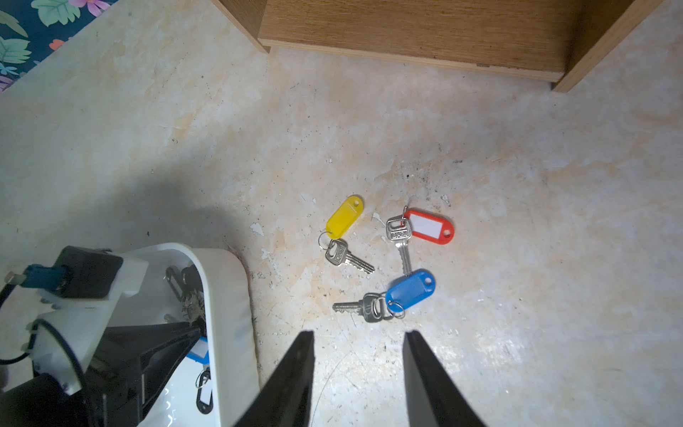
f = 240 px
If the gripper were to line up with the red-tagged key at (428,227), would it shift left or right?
Right.
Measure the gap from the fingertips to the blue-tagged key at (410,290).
13.9 centimetres.
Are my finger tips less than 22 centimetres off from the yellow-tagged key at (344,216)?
Yes.
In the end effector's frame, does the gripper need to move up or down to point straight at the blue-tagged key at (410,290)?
Down.
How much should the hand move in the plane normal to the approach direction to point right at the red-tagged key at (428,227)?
Right: 7.2 centimetres / down: 2.5 centimetres.
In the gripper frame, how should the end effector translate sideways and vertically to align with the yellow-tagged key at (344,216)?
Left: 0.6 centimetres / down: 2.8 centimetres.
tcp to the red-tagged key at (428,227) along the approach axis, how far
12.9 centimetres.
